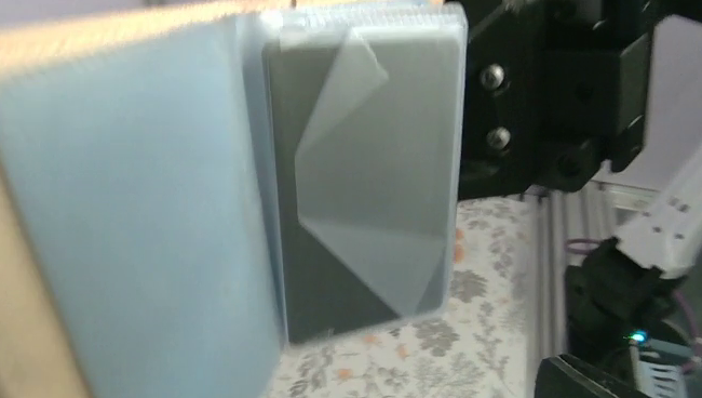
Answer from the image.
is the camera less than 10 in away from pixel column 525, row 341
No

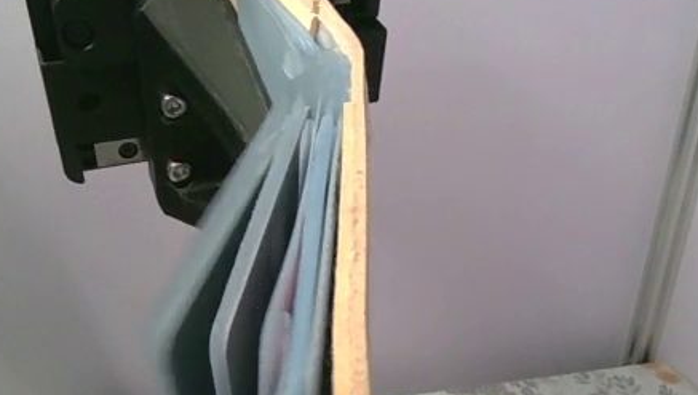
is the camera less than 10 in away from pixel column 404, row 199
No

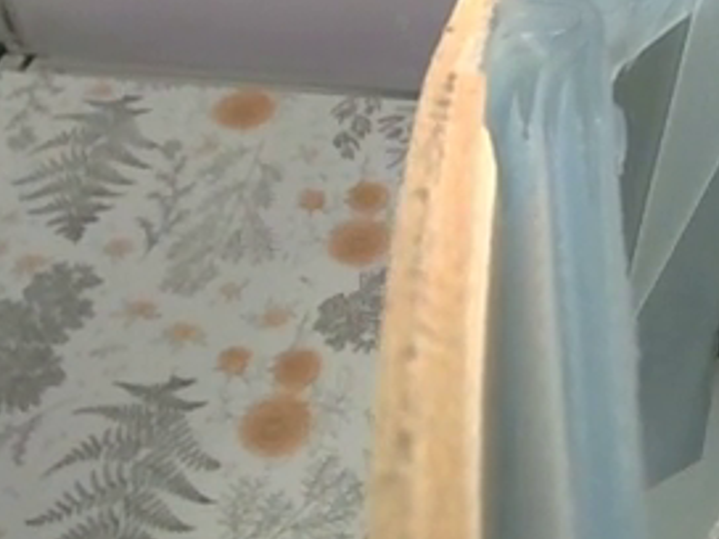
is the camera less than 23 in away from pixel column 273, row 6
No

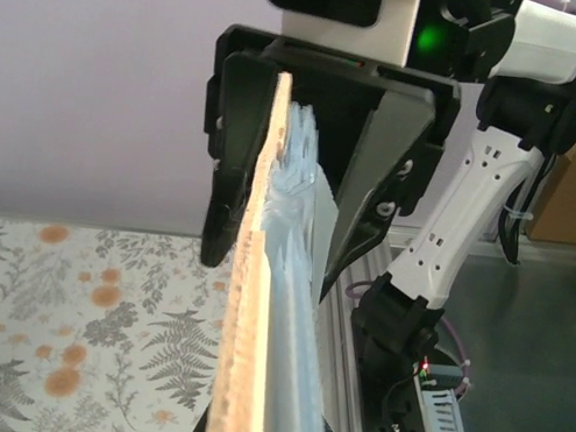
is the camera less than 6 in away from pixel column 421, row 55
No

